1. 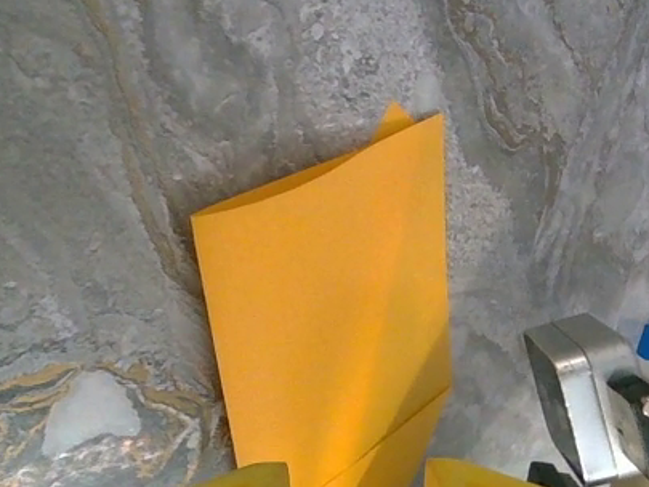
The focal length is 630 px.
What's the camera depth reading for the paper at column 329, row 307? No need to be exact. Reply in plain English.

The paper at column 329, row 307 appears at a camera distance of 18 centimeters.

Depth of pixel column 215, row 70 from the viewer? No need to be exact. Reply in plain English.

The photo places pixel column 215, row 70 at a depth of 14 centimeters.

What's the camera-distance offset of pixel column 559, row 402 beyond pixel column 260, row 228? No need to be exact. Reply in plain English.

From the viewpoint, pixel column 559, row 402 is farther than pixel column 260, row 228 by approximately 3 centimeters.

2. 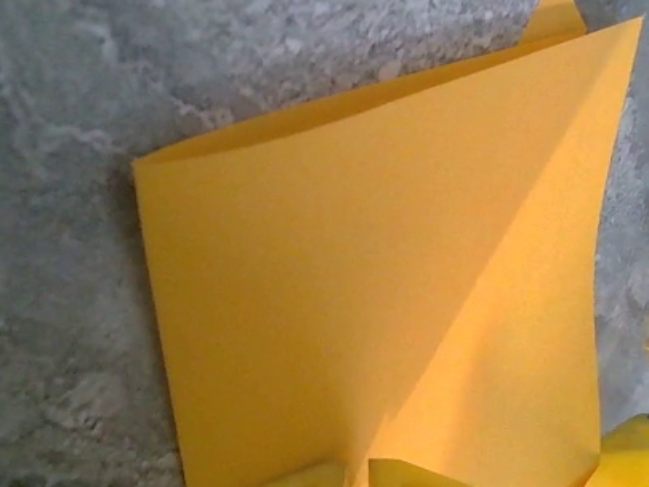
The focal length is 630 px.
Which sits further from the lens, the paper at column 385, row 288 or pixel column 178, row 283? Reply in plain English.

Measured from the camera, the farther of pixel column 178, row 283 and the paper at column 385, row 288 is the paper at column 385, row 288.

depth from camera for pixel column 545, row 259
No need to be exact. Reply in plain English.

Pixel column 545, row 259 has a depth from the camera of 12 centimeters.

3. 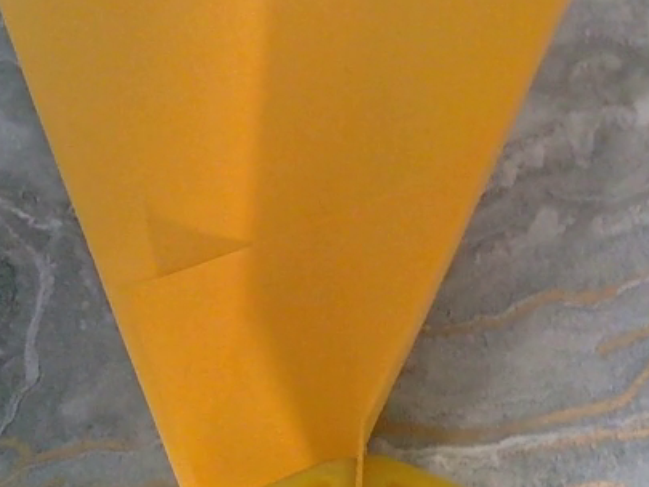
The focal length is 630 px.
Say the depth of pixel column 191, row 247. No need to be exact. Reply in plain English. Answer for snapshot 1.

The depth of pixel column 191, row 247 is 14 centimeters.

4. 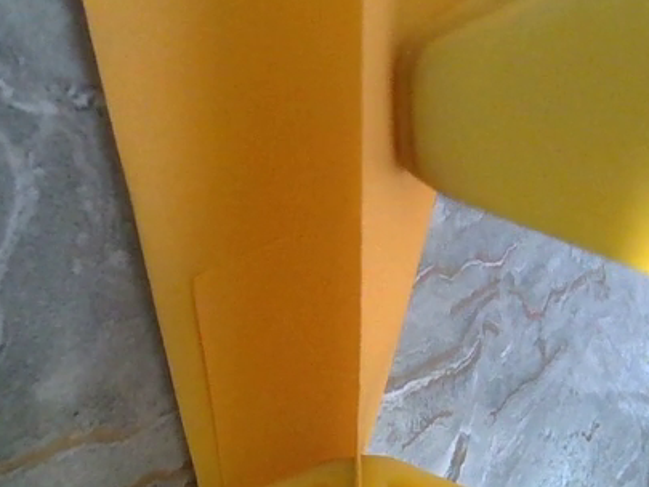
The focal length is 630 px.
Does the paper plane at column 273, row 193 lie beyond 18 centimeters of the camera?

No

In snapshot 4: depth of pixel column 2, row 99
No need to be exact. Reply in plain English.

The estimated depth of pixel column 2, row 99 from the camera is 6 centimeters.

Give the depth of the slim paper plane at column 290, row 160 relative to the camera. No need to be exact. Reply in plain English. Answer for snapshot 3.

In camera coordinates, the slim paper plane at column 290, row 160 has a depth of 10 centimeters.

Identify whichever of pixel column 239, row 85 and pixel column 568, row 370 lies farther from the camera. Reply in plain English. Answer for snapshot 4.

From the camera's viewpoint, the farther of pixel column 239, row 85 and pixel column 568, row 370 is pixel column 568, row 370.

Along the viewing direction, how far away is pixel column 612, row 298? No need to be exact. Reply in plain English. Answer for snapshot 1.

Pixel column 612, row 298 is at a depth of 34 centimeters.

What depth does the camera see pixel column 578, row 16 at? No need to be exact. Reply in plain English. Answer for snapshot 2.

The z-distance from the camera to pixel column 578, row 16 is 10 centimeters.

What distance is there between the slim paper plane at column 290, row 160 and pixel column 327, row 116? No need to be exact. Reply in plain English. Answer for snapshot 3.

Straight-line distance, the slim paper plane at column 290, row 160 to pixel column 327, row 116: 1 centimeter.

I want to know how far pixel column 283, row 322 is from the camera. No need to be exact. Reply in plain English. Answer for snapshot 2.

The distance from the camera to pixel column 283, row 322 is 7 centimeters.

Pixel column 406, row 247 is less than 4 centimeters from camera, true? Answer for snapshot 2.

No

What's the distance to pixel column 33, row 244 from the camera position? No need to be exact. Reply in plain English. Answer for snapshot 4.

From where the picture was taken, pixel column 33, row 244 is about 6 centimeters away.

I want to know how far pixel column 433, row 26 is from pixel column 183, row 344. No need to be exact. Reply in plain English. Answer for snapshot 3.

A string stretched from pixel column 433, row 26 to pixel column 183, row 344 would measure 6 centimeters.

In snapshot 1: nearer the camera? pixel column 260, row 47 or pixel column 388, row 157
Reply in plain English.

Depth-wise, of pixel column 260, row 47 and pixel column 388, row 157, the nearer is pixel column 260, row 47.

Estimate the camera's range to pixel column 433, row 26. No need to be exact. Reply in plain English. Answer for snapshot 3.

The distance between the lens and pixel column 433, row 26 is 10 centimeters.

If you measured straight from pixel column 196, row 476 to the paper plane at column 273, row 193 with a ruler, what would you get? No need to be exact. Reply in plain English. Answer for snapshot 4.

The distance from pixel column 196, row 476 to the paper plane at column 273, row 193 is 4 centimeters.

